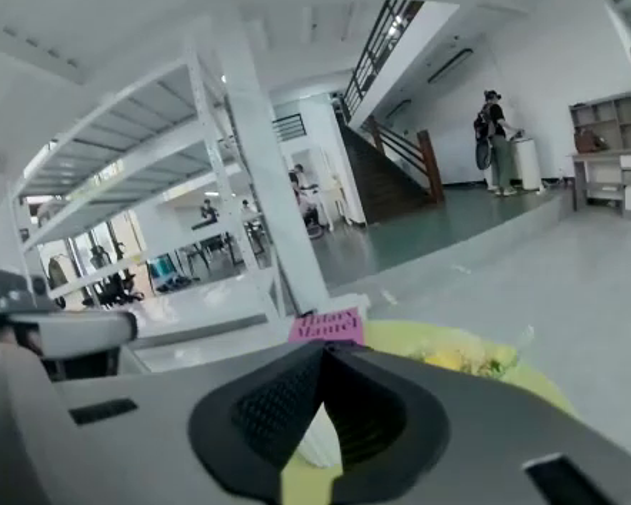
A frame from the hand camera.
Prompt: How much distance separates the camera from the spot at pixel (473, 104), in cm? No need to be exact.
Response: about 278 cm

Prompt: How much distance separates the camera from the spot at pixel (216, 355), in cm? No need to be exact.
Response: about 151 cm

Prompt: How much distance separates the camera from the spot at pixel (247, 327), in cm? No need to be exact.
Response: about 178 cm

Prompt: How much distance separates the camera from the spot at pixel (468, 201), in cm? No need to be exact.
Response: about 279 cm

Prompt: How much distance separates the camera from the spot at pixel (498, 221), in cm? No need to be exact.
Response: about 177 cm

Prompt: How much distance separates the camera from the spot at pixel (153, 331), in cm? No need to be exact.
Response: about 107 cm

